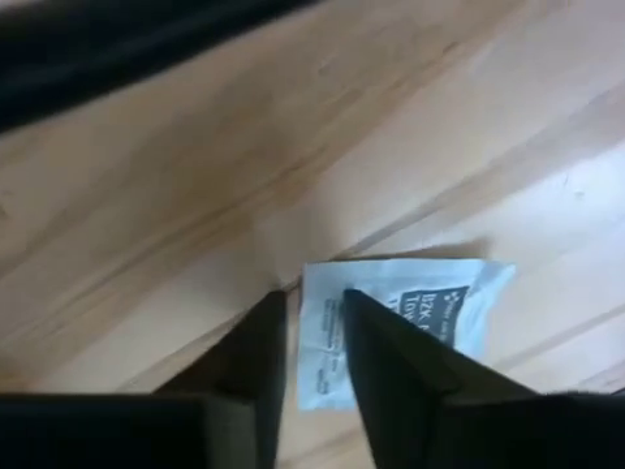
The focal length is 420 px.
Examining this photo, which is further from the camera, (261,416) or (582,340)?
(582,340)

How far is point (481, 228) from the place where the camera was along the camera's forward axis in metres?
0.11

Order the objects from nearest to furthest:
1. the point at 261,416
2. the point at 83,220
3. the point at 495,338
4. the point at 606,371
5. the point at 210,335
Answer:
the point at 261,416, the point at 83,220, the point at 210,335, the point at 495,338, the point at 606,371

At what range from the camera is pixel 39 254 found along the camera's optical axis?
88 mm

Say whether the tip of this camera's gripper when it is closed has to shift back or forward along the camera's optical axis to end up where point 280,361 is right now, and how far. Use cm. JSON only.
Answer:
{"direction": "back", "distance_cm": 2.5}

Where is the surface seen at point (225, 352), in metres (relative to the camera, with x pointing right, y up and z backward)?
(-0.015, -0.020, -0.069)

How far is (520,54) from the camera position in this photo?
91 mm

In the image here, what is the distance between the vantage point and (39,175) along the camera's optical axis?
8.0cm

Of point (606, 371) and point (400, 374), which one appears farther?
point (606, 371)

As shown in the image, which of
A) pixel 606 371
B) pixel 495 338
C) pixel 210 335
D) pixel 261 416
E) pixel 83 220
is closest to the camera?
pixel 261 416

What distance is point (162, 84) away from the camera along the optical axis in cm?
7.8

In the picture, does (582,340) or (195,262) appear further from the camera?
(582,340)

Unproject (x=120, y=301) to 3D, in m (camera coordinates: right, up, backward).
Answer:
(-0.047, -0.016, -0.099)

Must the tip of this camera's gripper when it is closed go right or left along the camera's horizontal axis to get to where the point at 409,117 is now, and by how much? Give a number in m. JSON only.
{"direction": "right", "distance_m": 0.020}

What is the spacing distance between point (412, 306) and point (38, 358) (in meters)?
0.10

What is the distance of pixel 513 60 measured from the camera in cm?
9.1

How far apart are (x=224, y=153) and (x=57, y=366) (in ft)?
0.24

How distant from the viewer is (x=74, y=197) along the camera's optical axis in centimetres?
8.3

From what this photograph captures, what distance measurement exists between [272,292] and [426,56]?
6.1cm

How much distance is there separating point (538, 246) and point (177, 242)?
0.10 metres

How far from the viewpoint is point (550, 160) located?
10.7cm

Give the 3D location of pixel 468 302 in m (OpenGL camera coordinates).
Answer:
(0.042, -0.019, -0.118)

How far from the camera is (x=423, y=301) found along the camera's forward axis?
116 mm

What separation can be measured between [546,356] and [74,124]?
15.5cm

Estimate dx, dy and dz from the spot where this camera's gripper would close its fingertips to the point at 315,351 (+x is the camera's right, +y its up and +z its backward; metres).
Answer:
(0.000, -0.012, -0.007)

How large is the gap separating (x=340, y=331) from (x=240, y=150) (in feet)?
0.18

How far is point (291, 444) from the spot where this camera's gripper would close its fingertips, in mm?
59
